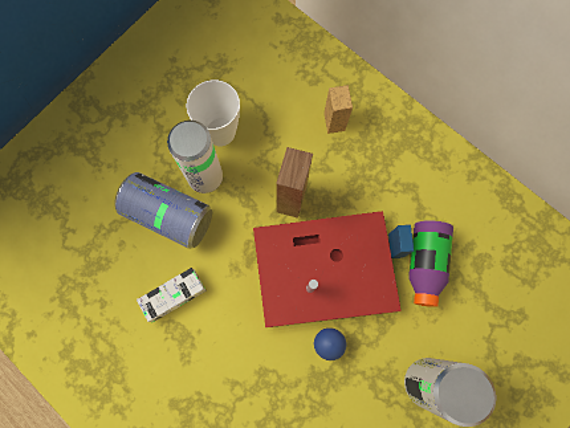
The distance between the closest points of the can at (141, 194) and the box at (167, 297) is 26 mm.
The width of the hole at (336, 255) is 18 mm.
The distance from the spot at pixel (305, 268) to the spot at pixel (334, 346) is 111 mm.
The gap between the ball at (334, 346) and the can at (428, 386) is 87 mm.
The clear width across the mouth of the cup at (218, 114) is 68 mm.
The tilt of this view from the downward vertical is 15°.
